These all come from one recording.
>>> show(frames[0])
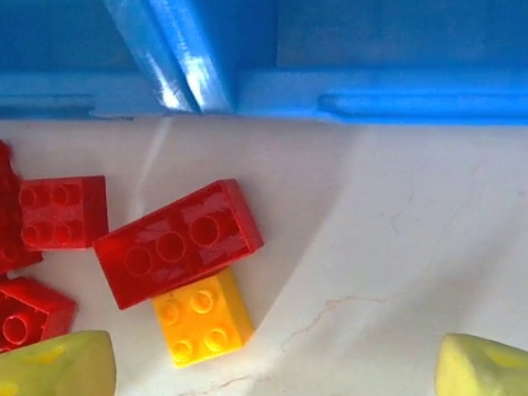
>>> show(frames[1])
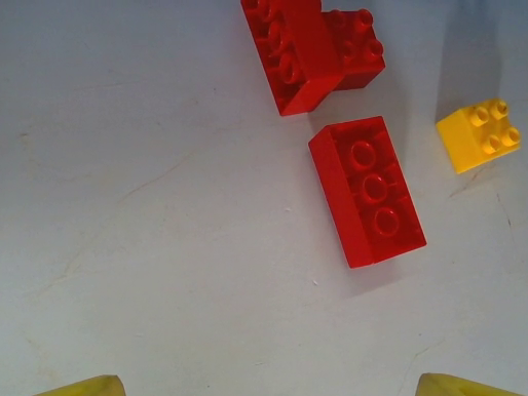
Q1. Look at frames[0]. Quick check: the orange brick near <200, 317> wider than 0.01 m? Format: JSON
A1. {"answer": true}

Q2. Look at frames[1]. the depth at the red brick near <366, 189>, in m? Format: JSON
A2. {"answer_m": 0.179}

